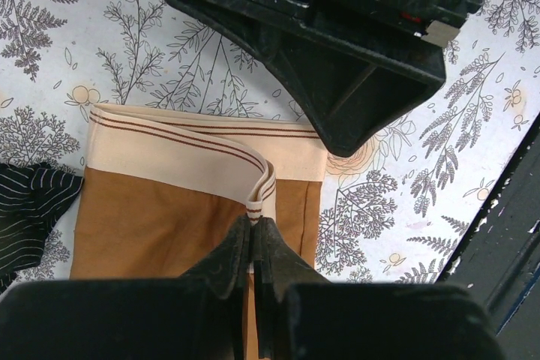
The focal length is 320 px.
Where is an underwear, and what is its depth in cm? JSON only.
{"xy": [188, 170], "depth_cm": 19.5}
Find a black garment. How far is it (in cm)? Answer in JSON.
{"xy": [7, 202], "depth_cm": 18.5}
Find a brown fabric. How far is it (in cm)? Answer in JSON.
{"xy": [153, 224], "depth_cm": 20.0}
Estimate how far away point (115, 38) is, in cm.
18.5
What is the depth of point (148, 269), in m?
0.207
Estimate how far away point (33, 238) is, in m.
0.194
